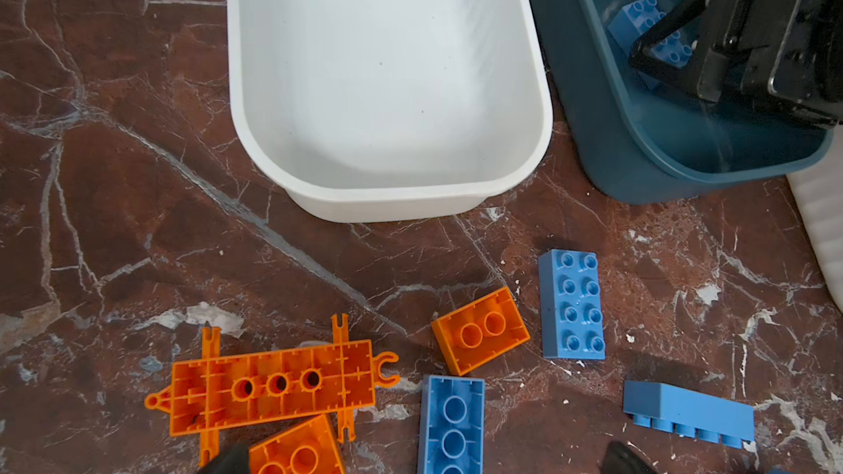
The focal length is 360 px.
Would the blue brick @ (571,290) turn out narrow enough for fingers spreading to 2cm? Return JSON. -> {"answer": false}
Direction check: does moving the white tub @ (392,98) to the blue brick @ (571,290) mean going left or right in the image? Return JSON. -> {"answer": "right"}
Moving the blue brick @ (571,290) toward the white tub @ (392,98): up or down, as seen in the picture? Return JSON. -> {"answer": "up"}
